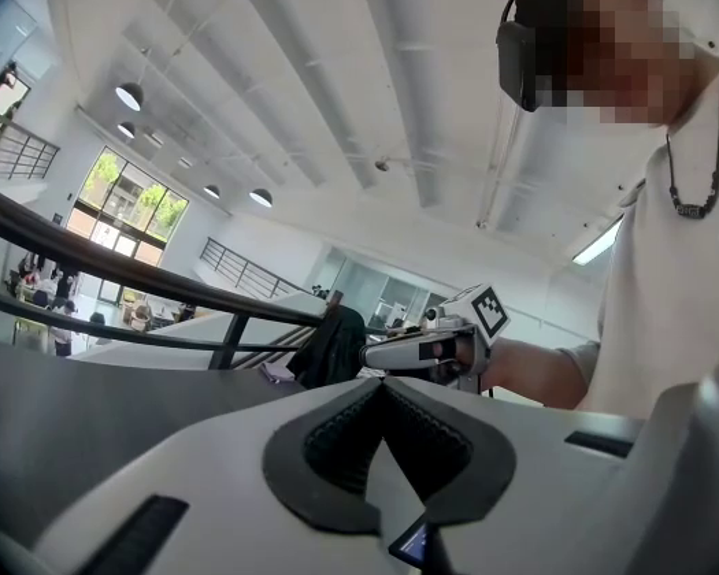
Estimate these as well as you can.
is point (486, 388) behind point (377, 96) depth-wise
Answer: no
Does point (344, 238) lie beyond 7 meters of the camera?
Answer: no
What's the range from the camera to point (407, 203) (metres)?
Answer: roughly 4.20 meters
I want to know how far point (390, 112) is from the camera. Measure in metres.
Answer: roughly 2.32 meters
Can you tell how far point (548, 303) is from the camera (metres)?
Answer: roughly 2.65 meters
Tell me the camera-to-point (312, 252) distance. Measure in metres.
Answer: roughly 4.95 meters
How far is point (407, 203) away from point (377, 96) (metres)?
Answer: roughly 2.33 meters
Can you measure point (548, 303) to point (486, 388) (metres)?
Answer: roughly 3.82 meters
